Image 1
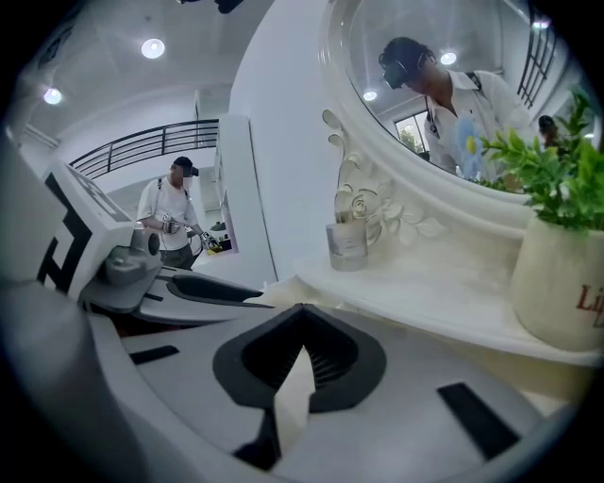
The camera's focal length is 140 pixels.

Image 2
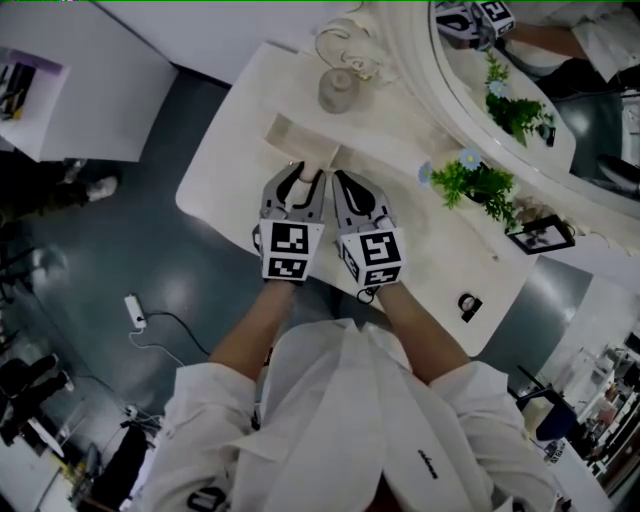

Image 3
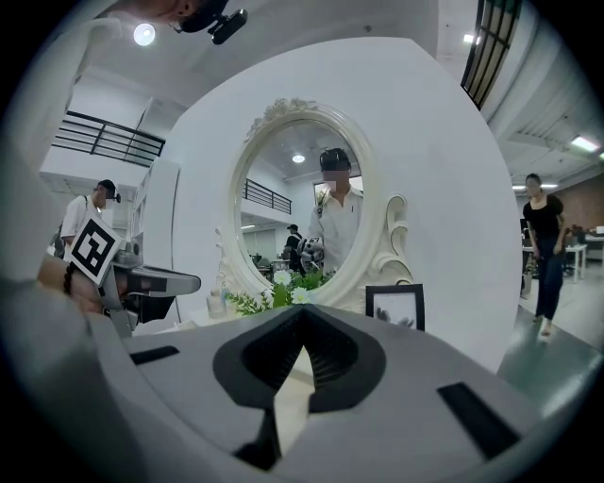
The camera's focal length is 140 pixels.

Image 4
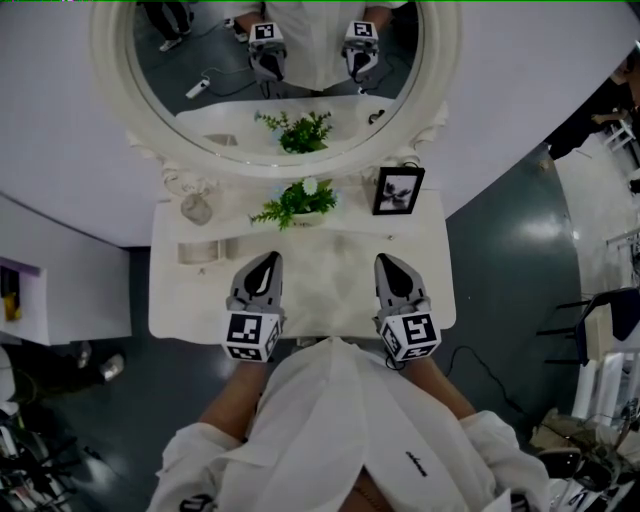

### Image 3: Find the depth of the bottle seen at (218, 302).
That's 0.422 m.

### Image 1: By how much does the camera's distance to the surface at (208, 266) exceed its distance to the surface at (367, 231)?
Something like 0.655 m.

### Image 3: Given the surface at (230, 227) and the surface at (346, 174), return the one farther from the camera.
The surface at (230, 227) lies farther out.

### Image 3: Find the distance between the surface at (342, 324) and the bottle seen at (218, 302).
I get 0.504 m.

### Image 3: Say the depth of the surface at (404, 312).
0.222 m.

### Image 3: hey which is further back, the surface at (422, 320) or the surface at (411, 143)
The more distant is the surface at (411, 143).

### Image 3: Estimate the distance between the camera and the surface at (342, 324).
The depth is 0.074 m.

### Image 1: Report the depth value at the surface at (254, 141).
Estimated at 0.951 m.

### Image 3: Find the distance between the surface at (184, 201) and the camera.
Looks like 0.865 m.

